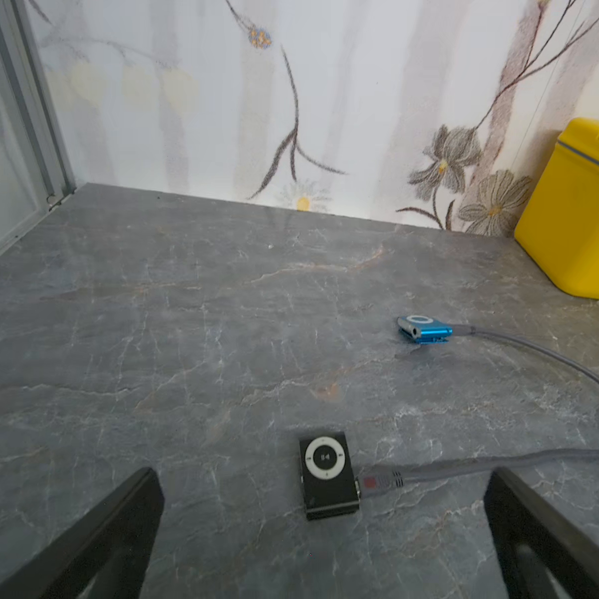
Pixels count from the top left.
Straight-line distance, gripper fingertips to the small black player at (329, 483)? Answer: Around 0.097 m.
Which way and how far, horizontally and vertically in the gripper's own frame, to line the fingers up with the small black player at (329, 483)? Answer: 0.005 m to the right, then 0.079 m down.
